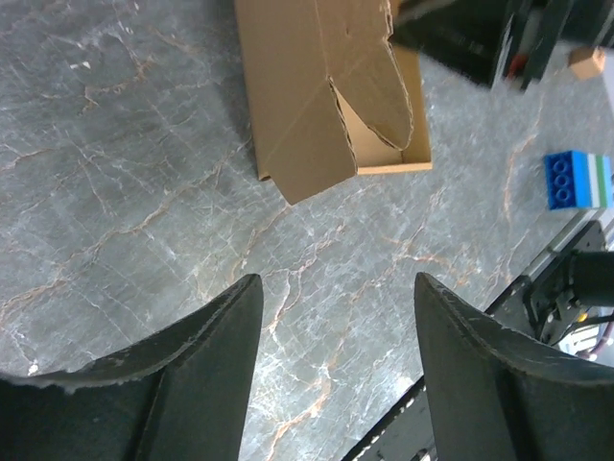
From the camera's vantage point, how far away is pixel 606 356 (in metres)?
0.495

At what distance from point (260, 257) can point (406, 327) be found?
13.7 cm

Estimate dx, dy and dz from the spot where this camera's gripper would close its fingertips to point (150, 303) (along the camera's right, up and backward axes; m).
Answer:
(-0.095, -0.020, -0.081)

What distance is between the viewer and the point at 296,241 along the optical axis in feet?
0.916

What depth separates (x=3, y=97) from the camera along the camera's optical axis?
20.5 centimetres

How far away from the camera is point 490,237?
1.282ft

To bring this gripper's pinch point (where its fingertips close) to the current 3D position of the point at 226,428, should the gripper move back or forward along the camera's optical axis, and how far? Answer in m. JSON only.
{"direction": "back", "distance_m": 0.046}

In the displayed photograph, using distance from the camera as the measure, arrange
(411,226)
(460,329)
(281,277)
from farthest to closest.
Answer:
1. (411,226)
2. (281,277)
3. (460,329)

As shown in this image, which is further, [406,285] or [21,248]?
[406,285]

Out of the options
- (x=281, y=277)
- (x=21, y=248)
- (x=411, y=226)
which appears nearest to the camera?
(x=21, y=248)

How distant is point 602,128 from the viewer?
1.805ft

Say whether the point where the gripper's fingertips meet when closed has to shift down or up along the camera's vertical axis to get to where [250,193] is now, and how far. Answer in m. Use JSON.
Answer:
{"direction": "up", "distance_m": 0.042}

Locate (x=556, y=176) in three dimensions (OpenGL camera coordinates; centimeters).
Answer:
(29.0, 6.3, -45.6)

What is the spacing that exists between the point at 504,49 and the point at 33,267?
265mm

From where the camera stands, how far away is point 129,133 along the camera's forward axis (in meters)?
0.232

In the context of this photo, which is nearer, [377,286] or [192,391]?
[192,391]

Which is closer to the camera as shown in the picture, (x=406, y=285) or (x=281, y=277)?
(x=281, y=277)

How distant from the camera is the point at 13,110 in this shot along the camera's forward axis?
0.206 metres

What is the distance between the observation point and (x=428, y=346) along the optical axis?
120 millimetres

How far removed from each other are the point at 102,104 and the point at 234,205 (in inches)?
3.43

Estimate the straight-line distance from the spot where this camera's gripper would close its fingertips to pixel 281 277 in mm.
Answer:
126

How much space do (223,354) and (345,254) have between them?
0.674ft

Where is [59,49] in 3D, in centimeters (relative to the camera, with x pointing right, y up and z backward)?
(-12.3, 9.1, -21.7)

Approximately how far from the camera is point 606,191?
0.469 m

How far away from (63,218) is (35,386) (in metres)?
0.195

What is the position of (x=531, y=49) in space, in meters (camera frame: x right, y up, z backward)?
(0.118, 0.095, -0.208)

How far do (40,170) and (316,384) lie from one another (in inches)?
7.90
